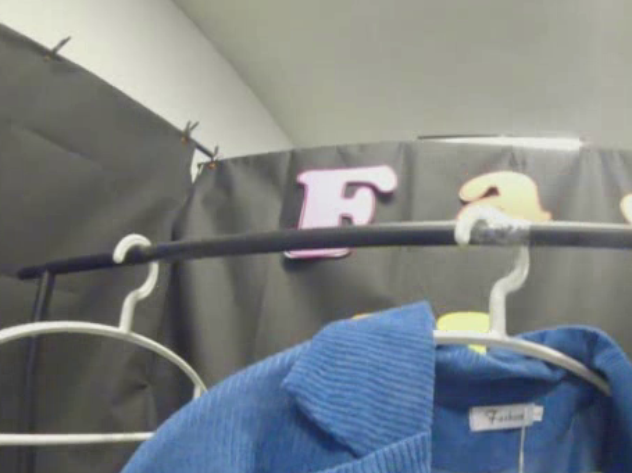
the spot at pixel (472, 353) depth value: 22.6cm.
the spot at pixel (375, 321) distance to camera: 20.2cm.
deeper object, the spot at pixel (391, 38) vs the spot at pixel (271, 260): The spot at pixel (391, 38).
